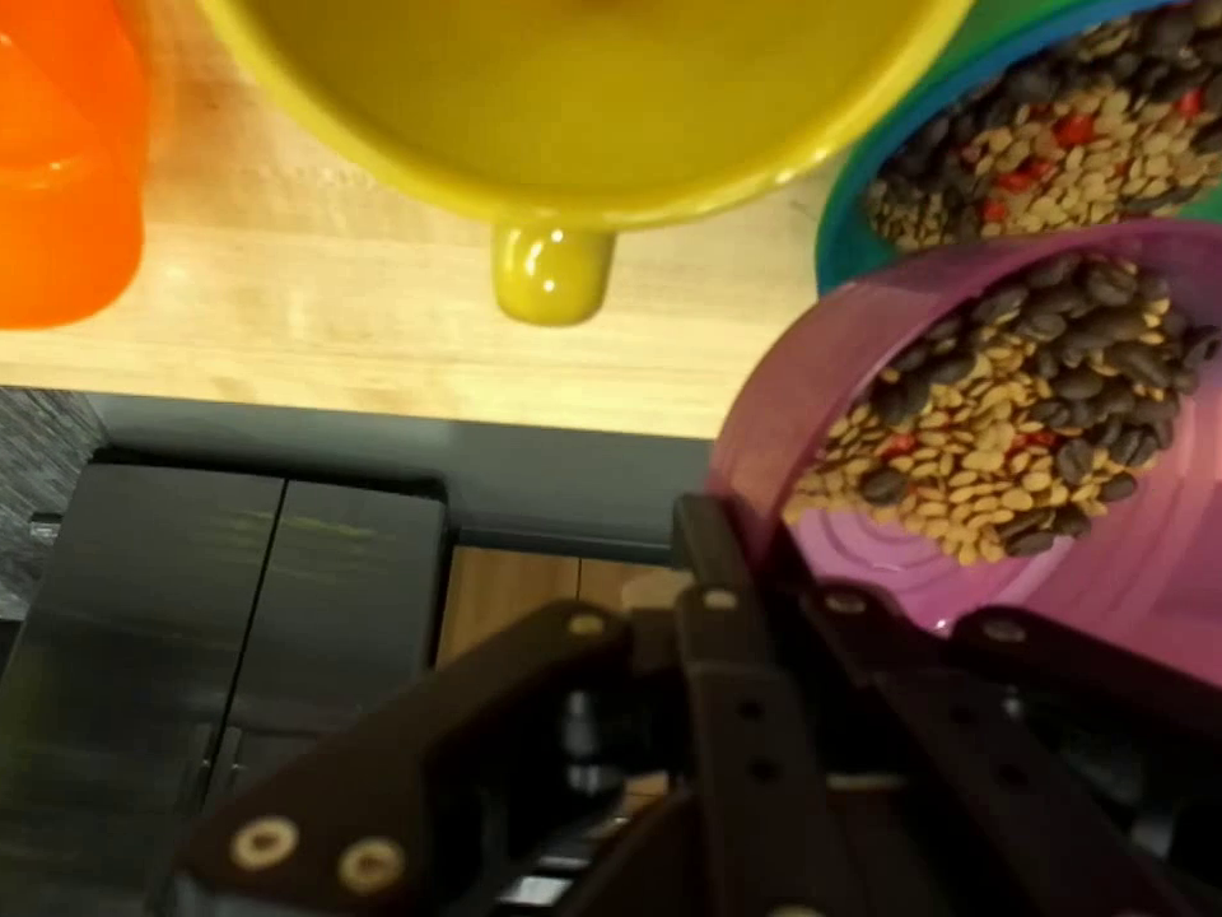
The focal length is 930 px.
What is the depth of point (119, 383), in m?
0.356
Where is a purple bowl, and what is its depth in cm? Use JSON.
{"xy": [1192, 581], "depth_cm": 19.2}
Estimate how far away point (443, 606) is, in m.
2.612
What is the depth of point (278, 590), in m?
2.274
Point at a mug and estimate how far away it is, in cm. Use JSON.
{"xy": [581, 119], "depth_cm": 13.6}
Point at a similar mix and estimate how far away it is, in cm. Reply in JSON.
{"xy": [1011, 422], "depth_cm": 19.1}
